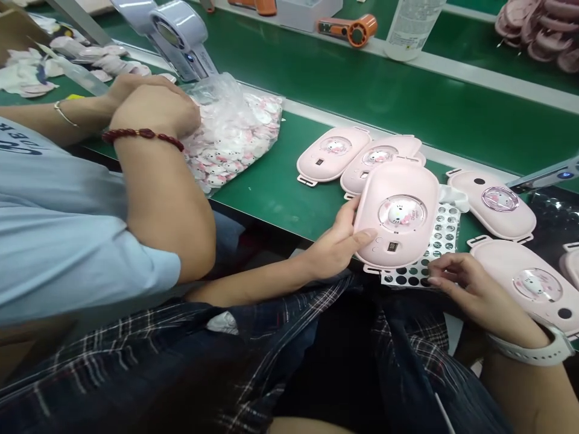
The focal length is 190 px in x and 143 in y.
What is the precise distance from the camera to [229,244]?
0.542m

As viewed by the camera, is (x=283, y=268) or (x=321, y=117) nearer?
(x=283, y=268)

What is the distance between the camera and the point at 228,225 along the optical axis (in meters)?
0.512

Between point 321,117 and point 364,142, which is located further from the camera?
point 321,117

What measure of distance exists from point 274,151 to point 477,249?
43.7cm

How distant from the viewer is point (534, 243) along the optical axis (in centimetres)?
24.5

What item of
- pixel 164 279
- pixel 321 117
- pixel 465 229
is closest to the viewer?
pixel 164 279

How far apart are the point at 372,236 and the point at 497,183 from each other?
31.1cm

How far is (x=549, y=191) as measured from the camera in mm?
272

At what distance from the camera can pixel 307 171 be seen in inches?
13.21

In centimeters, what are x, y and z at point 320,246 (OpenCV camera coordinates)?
(3.5, 4.3, 20.5)

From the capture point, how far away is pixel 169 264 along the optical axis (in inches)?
8.64

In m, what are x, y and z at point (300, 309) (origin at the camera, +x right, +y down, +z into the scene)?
(0.013, 0.131, 0.206)

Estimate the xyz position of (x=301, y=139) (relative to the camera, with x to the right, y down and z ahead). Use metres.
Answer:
(0.027, -0.210, 0.384)

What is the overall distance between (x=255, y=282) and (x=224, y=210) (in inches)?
12.29

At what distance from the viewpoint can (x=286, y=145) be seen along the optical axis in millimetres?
386

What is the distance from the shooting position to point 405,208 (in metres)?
0.195

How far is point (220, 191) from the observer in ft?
1.232

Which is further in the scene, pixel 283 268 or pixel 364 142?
pixel 364 142

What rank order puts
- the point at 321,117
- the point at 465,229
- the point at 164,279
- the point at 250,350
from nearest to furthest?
the point at 250,350 < the point at 164,279 < the point at 465,229 < the point at 321,117

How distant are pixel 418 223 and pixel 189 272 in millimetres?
281

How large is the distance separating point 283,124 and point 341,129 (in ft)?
0.416

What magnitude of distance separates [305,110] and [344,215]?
364mm
